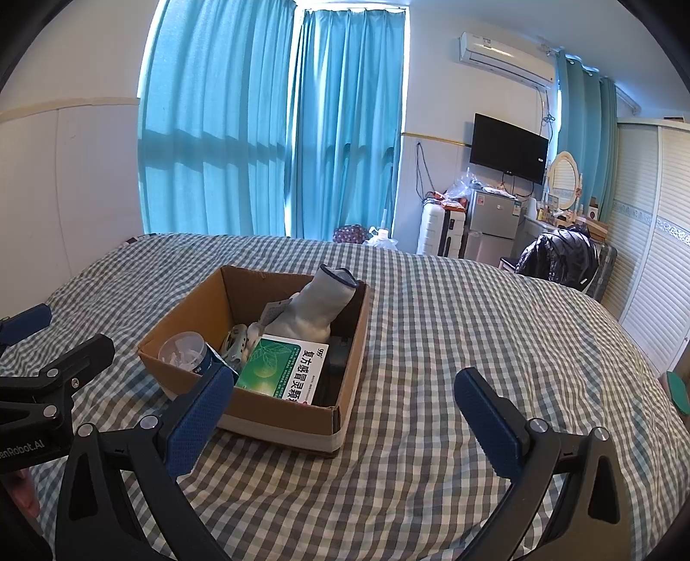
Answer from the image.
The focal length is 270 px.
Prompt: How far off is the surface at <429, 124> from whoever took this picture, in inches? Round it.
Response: 71in

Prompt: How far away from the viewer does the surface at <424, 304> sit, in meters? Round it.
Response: 0.48m

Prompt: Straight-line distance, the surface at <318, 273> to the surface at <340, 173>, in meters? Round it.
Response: 2.16m

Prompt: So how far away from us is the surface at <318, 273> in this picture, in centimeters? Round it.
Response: 30cm

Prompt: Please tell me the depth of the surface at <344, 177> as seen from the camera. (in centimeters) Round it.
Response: 224cm

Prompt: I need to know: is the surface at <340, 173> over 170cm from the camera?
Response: Yes

